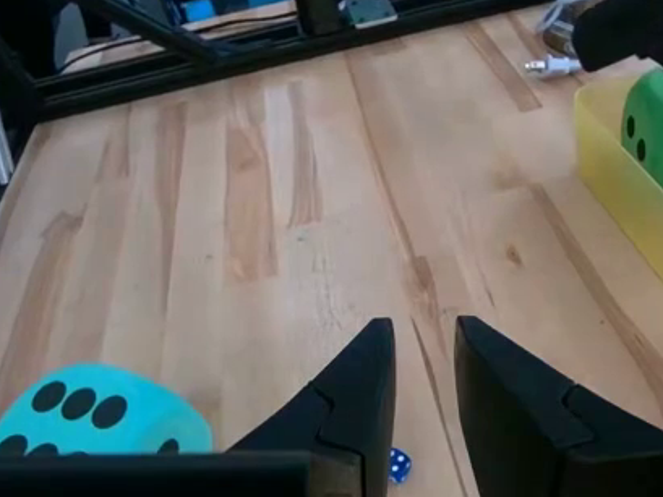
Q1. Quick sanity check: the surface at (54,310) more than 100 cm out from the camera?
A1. No

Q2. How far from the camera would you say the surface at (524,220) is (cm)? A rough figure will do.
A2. 39 cm

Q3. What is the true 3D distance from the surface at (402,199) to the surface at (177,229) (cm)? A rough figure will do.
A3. 19 cm

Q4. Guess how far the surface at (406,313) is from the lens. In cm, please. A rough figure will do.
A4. 36 cm

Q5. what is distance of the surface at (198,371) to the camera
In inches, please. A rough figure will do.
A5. 14 in

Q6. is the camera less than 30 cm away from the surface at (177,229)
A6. No

